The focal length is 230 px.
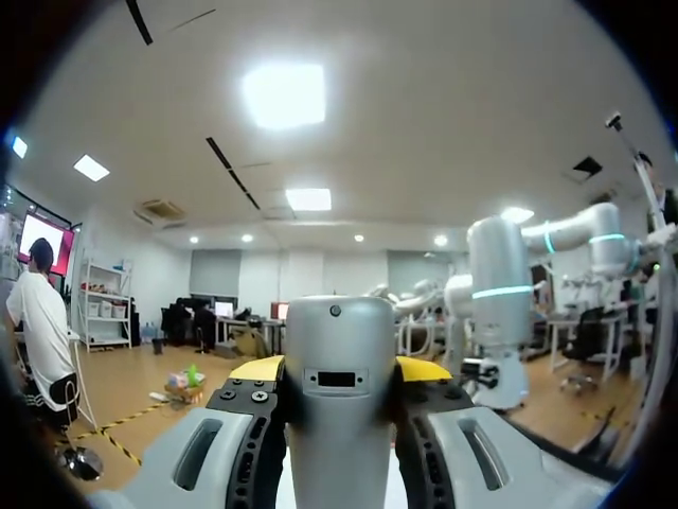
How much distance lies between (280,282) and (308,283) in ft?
2.10

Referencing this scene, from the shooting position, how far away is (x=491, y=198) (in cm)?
279.4

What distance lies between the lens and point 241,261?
4.82 meters

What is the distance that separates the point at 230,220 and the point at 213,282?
1921 mm

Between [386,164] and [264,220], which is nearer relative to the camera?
[386,164]

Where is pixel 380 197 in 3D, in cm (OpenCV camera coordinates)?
(51.4, -92.5, 308.4)

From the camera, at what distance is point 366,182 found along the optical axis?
2.71m

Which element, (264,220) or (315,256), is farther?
(315,256)

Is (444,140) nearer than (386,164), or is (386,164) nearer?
(444,140)

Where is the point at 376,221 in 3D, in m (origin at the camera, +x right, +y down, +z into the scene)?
(0.557, -0.727, 3.862)

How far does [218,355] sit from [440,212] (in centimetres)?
487.4

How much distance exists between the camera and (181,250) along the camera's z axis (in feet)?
15.11

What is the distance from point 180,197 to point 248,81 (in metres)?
2.41

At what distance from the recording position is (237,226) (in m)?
3.78

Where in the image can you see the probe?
(339, 392)

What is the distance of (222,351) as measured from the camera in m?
3.68

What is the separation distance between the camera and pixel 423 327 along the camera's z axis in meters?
4.30

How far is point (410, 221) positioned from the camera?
3812mm
